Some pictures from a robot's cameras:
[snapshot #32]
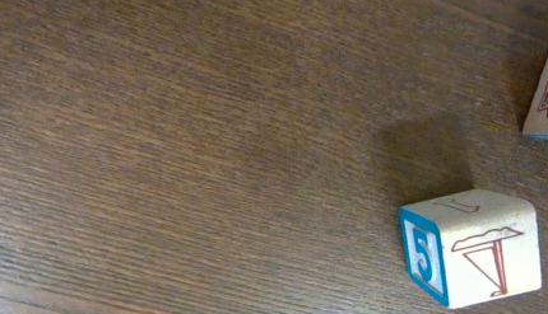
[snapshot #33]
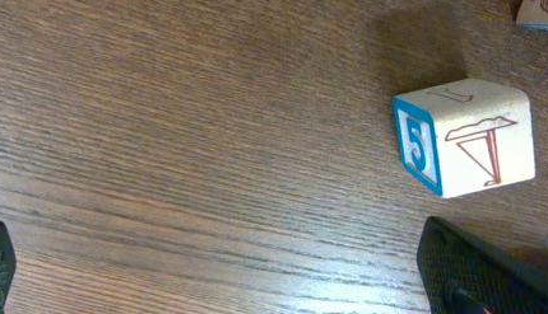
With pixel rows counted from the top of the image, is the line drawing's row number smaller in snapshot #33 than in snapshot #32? yes
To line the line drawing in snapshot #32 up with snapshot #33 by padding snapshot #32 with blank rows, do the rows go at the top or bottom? bottom
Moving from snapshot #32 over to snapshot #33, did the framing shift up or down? down
